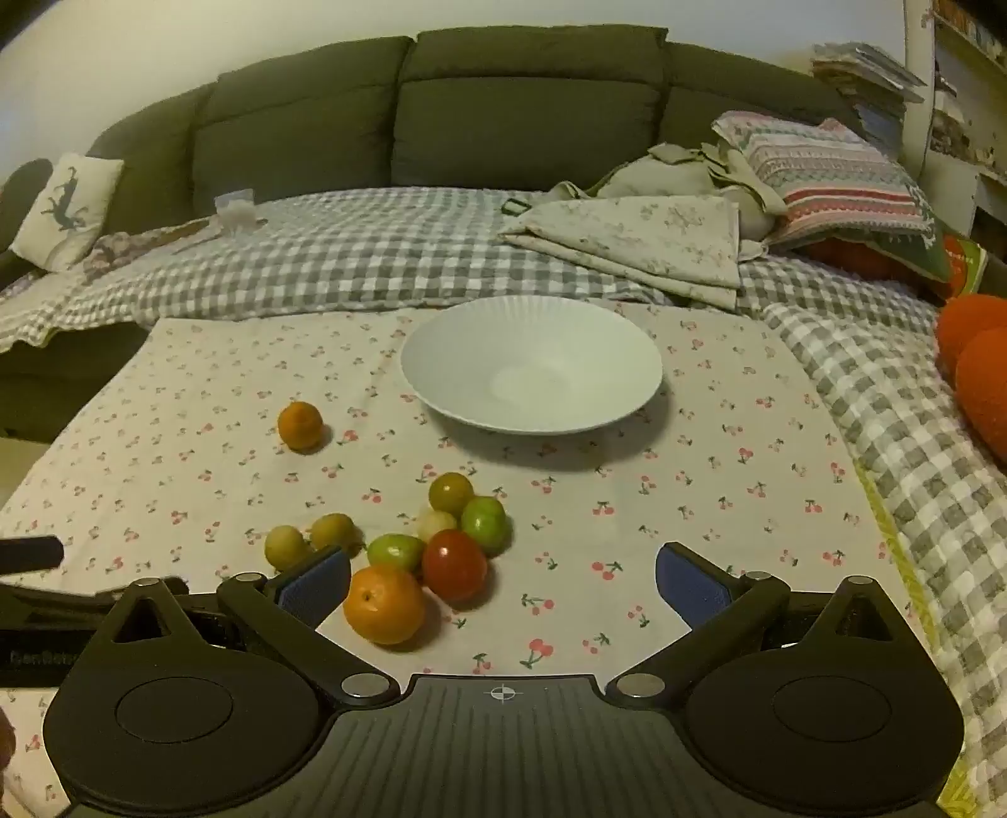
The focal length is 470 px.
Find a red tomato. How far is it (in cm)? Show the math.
Position in the image: (452, 557)
Opposite edges: (429, 542), (478, 591)
Size in the image = sqrt((478 - 429)^2 + (591 - 542)^2) = 69 px
Real size ≈ 3.7 cm
Distance = focal length * real size / size in the image = 470 * 3.7 / 69 = 25.2 cm
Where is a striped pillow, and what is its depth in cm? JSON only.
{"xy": [834, 180], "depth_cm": 49.9}
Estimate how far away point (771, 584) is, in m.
0.081
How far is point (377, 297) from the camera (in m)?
0.520
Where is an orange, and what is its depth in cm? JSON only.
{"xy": [382, 606], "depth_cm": 21.2}
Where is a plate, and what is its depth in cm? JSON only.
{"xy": [519, 365], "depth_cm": 42.8}
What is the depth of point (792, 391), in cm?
36.2
